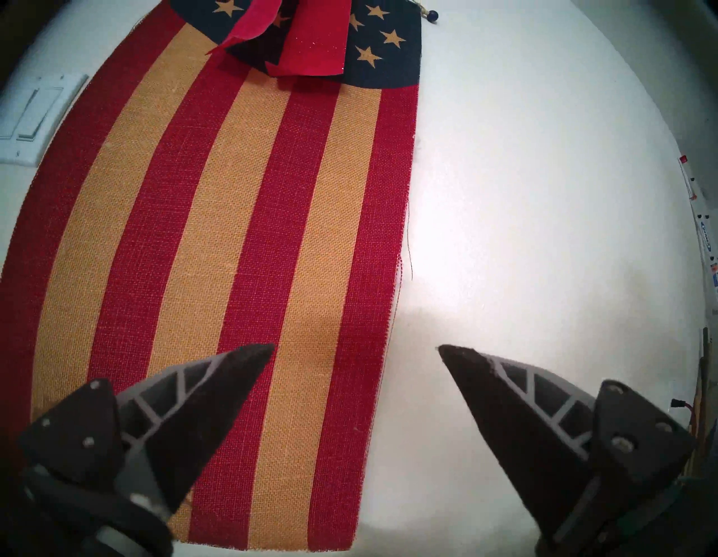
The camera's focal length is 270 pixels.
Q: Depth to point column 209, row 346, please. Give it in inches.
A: Its depth is about 8.1 inches.
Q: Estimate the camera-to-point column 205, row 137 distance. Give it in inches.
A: That's 8.8 inches.
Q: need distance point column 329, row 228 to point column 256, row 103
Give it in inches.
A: Just about 5.6 inches.
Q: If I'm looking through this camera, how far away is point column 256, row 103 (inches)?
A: 9.6 inches.
